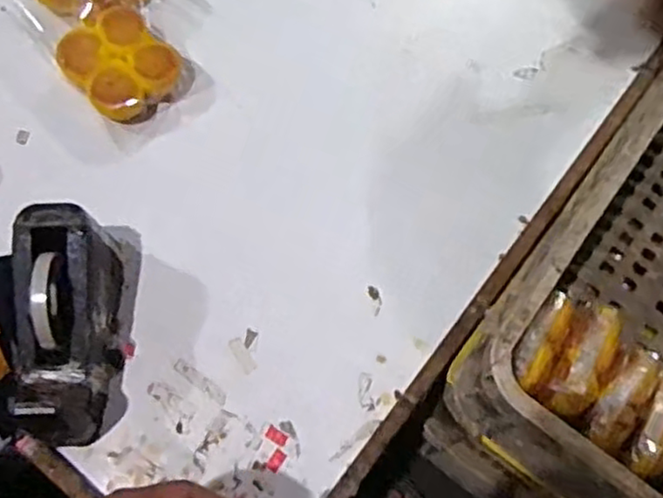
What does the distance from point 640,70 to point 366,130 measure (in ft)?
1.025

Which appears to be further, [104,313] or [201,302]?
[201,302]

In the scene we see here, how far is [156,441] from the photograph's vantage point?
0.650 metres

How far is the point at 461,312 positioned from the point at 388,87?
26.7cm

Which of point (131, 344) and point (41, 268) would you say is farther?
point (131, 344)

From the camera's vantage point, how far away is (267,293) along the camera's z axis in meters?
0.705

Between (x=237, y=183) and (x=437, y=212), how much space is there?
213 millimetres

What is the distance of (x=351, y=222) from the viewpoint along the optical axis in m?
0.738

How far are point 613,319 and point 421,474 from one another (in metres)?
0.384

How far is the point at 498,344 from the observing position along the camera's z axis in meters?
0.570

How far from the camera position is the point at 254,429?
0.661 metres

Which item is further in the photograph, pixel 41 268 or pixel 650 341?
pixel 650 341

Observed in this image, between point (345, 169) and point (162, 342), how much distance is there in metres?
0.266

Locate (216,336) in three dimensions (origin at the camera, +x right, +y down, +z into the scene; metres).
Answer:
(-0.114, 0.087, 0.688)

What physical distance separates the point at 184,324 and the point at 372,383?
7.68 inches

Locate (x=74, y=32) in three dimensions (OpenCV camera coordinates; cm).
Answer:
(-27.7, -23.3, 73.3)

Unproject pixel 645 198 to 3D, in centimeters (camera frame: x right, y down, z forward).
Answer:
(32.9, -5.3, 77.5)

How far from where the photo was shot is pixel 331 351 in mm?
689

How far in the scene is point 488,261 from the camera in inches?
28.49

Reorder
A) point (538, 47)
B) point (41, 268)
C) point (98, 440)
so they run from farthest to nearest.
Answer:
point (538, 47) > point (98, 440) > point (41, 268)

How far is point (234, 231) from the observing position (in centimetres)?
72.9

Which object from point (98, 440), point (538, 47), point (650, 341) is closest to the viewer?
point (98, 440)

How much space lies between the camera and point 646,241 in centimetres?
75.8
